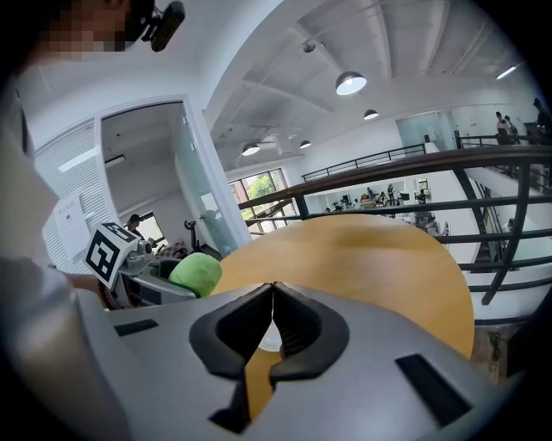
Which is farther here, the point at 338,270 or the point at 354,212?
the point at 354,212

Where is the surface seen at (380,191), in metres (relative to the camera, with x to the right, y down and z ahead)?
(4.496, -1.108, 4.656)

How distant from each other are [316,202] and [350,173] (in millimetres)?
6419

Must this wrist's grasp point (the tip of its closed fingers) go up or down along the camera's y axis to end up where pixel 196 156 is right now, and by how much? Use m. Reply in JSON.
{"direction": "up", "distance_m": 0.707}

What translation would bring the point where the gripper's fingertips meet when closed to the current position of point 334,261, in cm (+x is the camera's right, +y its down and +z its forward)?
(20.1, 9.4, 29.4)

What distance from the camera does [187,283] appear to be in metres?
0.14

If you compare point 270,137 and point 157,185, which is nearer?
point 157,185

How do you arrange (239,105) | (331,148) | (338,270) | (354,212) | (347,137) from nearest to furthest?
1. (338,270)
2. (354,212)
3. (239,105)
4. (347,137)
5. (331,148)

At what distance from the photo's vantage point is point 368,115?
321.9 centimetres

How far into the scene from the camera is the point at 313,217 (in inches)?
35.40

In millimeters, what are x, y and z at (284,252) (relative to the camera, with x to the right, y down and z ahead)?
(37, 161, 577)

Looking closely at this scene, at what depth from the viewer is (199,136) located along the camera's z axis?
1109mm

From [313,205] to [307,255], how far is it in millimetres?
6621

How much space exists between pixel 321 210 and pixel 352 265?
677.9 cm

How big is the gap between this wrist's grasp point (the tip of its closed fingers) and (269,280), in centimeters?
36.7

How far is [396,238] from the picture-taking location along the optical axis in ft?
1.16

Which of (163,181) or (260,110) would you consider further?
(260,110)

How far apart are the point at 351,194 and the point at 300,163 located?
10.178ft

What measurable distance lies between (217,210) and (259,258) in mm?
948

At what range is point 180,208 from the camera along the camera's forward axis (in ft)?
11.24

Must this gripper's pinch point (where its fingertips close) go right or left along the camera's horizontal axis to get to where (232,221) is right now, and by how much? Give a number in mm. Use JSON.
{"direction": "left", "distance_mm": 446}

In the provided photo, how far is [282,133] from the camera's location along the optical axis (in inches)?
157.19

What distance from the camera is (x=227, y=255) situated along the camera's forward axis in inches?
71.15

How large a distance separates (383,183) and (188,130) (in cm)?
639.5

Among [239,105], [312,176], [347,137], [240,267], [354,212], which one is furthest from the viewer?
[312,176]

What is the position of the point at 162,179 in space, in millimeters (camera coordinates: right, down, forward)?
(-3333, -1113, 3032)

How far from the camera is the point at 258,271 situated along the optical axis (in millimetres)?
507
